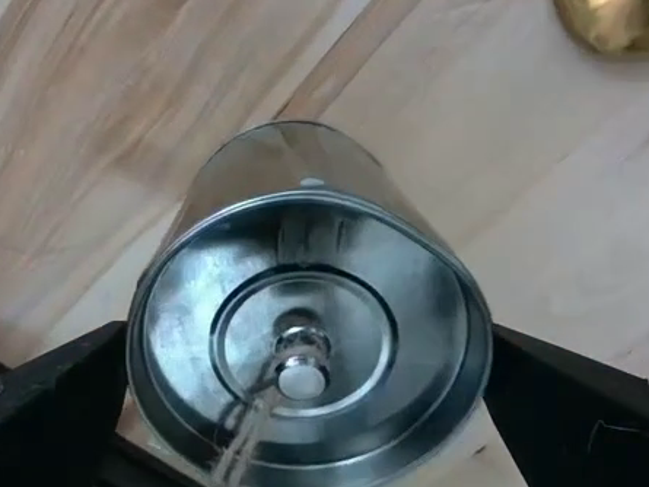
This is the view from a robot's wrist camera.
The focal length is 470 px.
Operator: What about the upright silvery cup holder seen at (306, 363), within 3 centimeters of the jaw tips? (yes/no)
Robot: Yes
